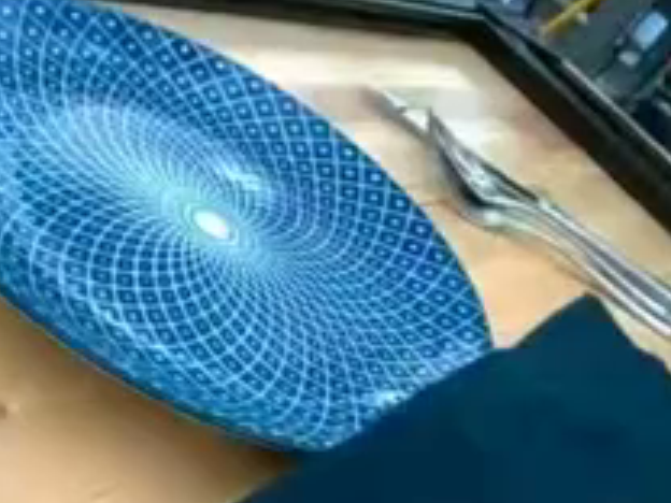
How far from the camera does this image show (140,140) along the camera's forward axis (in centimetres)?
40.4

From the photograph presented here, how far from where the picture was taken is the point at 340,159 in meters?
0.45

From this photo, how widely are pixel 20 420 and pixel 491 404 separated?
18.9cm

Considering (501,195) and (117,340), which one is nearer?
(117,340)

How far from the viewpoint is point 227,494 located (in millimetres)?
291

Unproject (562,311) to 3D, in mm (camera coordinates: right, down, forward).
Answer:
(113, 29, 508)

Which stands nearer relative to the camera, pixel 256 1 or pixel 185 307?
pixel 185 307

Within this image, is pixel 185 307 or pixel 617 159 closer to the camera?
pixel 185 307

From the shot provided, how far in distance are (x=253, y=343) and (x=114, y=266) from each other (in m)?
0.05

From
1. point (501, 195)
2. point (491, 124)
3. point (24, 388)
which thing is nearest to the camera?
point (24, 388)

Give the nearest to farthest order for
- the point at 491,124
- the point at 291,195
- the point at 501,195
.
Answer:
1. the point at 291,195
2. the point at 501,195
3. the point at 491,124

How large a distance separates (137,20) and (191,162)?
6.4 centimetres

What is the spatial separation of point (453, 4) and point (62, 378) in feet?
1.97

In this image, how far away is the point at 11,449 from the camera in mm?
264

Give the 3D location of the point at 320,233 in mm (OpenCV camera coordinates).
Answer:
(-5, -6, 418)

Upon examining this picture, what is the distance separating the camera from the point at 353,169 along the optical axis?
0.45 metres

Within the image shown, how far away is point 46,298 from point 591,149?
1.862ft

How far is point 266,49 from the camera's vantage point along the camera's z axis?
56.7cm

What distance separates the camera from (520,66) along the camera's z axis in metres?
0.82

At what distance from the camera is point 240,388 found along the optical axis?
313 millimetres

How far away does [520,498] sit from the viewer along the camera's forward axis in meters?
0.37

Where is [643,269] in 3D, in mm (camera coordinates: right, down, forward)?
(189, 11, 628)

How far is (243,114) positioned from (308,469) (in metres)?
0.19
